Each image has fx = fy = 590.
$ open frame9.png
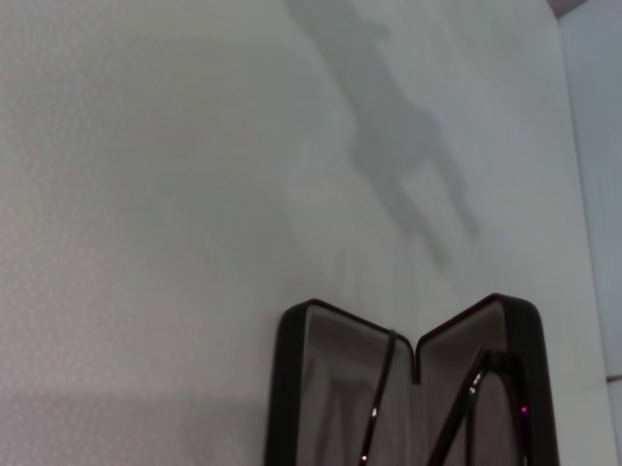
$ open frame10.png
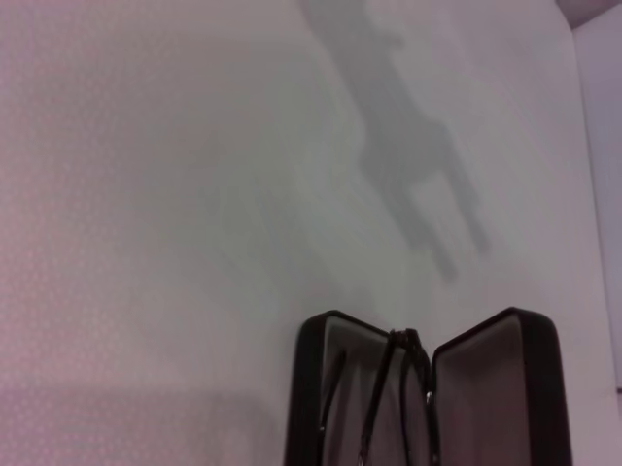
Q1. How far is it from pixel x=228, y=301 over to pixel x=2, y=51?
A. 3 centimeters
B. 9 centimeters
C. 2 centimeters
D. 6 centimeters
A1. B

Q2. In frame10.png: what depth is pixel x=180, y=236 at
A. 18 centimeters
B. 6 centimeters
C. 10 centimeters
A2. A

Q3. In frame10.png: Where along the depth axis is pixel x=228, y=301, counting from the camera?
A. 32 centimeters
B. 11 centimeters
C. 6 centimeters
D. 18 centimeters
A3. D

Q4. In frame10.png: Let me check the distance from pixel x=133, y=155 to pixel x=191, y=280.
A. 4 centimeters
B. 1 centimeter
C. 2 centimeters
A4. A

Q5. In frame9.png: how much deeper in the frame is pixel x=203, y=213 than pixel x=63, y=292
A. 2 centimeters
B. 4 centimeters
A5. B

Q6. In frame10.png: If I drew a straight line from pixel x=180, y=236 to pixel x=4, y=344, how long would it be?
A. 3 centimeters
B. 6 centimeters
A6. B

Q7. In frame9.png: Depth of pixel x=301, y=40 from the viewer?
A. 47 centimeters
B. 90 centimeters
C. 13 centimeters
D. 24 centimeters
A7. D

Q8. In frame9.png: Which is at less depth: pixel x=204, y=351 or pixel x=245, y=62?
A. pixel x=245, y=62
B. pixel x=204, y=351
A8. B

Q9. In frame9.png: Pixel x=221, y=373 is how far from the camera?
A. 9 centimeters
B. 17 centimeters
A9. B

